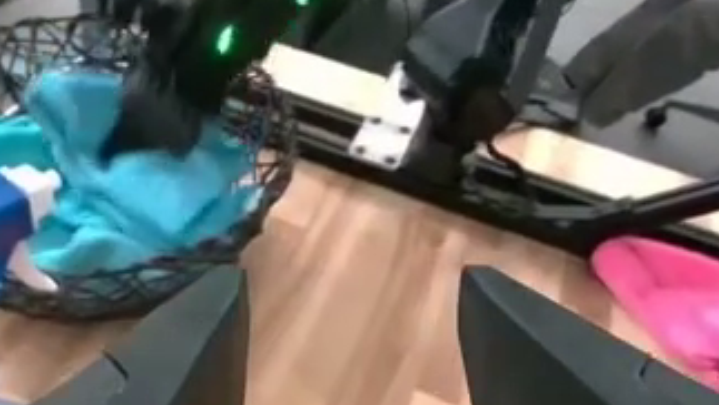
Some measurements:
**Question:** The surface at (x=121, y=312) is how far from the surface at (x=343, y=183)?
**Answer:** It's about 25.7 centimetres.

**Question:** What's the 3D distance the surface at (x=624, y=379) to the surface at (x=252, y=208)?
**Answer:** It's about 46.6 centimetres.

**Question:** The surface at (x=252, y=208) — depth?
**Answer:** Depth: 52.7 centimetres.

**Question:** dist the surface at (x=335, y=319) to the surface at (x=457, y=239)?
**Answer:** Roughly 15.5 centimetres in a straight line.

**Question:** Next: the surface at (x=121, y=312) or the surface at (x=457, y=239), which is closer to the camera?
**Answer:** The surface at (x=121, y=312), I think.

**Question:** By what amount is the surface at (x=343, y=183) deeper than the surface at (x=624, y=379)?
**Answer:** 62.0 centimetres behind.

**Question:** What's the depth to the surface at (x=335, y=319)?
**Answer:** That's 56.9 centimetres.

**Question:** Estimate depth: the surface at (x=426, y=303).
**Answer:** Close to 59.9 centimetres.

